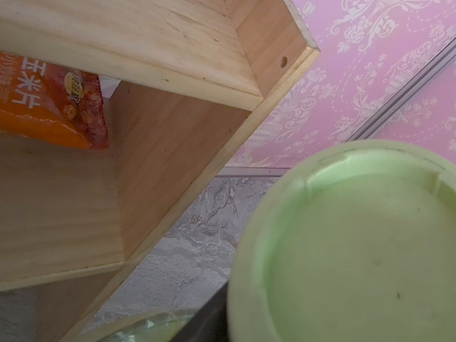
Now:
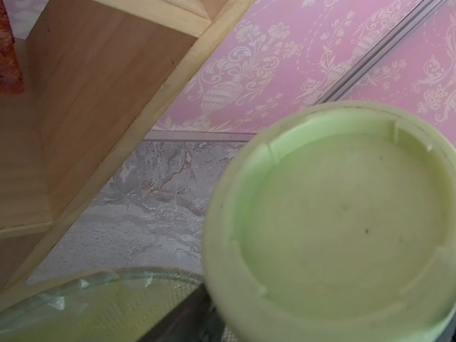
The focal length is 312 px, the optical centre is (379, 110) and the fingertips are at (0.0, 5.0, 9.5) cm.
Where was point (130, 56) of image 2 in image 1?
[195, 120]
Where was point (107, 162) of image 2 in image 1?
[172, 212]
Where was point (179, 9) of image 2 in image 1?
[239, 92]
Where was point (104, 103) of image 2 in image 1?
[171, 160]
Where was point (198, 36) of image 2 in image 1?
[252, 110]
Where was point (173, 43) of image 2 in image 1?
[231, 114]
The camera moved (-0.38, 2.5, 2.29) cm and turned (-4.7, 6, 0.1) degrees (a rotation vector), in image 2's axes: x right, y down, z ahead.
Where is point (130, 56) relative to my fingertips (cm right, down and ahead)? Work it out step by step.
In image 1: (195, 120)
Lens distortion: small, but non-square pixels can throw off triangulation
Estimated depth ≈ 22.7 cm
Right of the camera ≈ -18.1 cm
Down from the camera ≈ -3.7 cm
Offset = (right, down, depth) - fingertips = (-18.1, -3.7, 22.7) - (0.0, 5.0, 9.5) = (-18.1, -8.7, 13.2) cm
Would closing now pinch that exact spot? no
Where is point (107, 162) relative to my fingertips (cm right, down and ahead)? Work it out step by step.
In image 1: (172, 212)
Lens distortion: small, but non-square pixels can throw off triangulation
Estimated depth ≈ 23.1 cm
Right of the camera ≈ -20.2 cm
Down from the camera ≈ 3.6 cm
Offset = (right, down, depth) - fingertips = (-20.2, 3.6, 23.1) - (0.0, 5.0, 9.5) = (-20.2, -1.4, 13.6) cm
Would closing now pinch that exact spot? no
